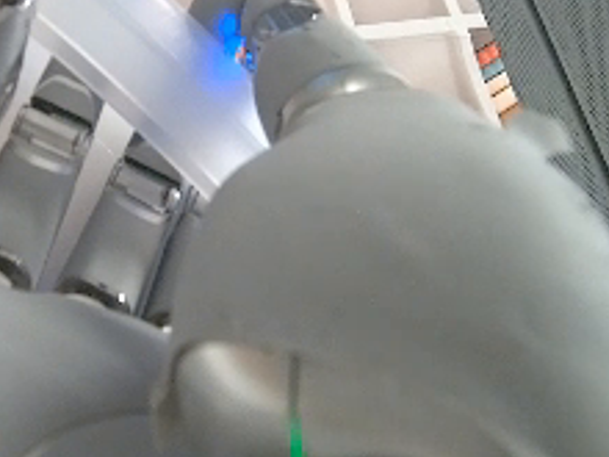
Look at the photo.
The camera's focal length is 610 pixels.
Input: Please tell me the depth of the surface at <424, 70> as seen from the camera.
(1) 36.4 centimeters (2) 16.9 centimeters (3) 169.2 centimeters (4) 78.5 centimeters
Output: (4) 78.5 centimeters
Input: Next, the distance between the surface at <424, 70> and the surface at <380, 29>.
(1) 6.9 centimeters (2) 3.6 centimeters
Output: (1) 6.9 centimeters
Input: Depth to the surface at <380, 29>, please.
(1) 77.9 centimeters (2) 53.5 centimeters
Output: (1) 77.9 centimeters
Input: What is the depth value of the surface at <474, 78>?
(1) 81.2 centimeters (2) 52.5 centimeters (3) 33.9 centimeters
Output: (1) 81.2 centimeters
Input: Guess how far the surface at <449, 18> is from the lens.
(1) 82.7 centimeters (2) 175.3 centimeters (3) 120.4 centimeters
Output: (1) 82.7 centimeters
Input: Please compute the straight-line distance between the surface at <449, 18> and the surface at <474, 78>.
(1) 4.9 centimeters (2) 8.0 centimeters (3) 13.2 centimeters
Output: (2) 8.0 centimeters
